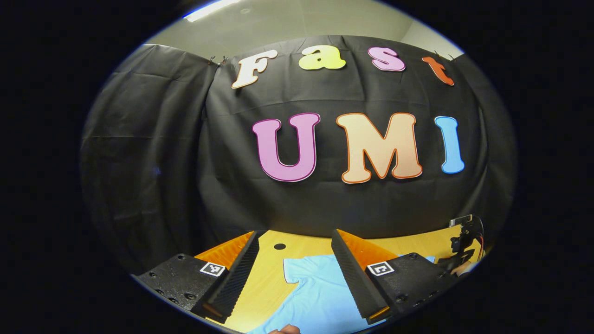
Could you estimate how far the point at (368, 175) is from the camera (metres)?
0.499 metres

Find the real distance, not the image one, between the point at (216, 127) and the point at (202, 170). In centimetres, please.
30.2 centimetres

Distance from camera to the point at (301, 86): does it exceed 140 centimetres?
no

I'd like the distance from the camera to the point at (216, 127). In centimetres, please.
71.9 centimetres

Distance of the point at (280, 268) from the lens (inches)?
16.4 inches

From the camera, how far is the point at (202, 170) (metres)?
0.752 metres

